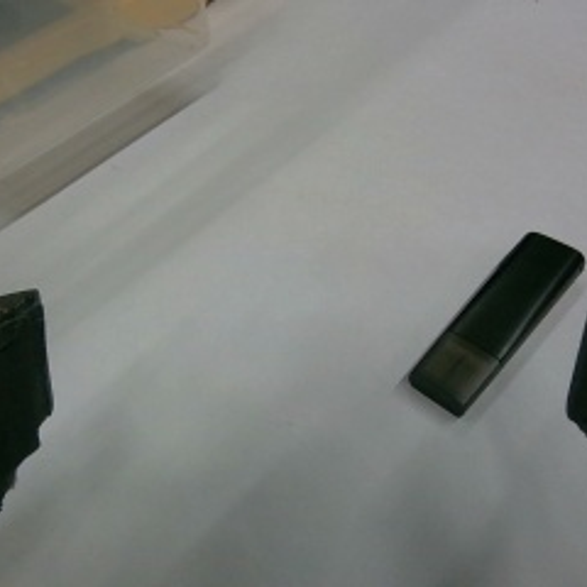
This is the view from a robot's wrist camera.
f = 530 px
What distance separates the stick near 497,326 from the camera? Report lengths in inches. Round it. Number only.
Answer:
6
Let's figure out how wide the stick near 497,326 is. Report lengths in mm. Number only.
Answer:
17
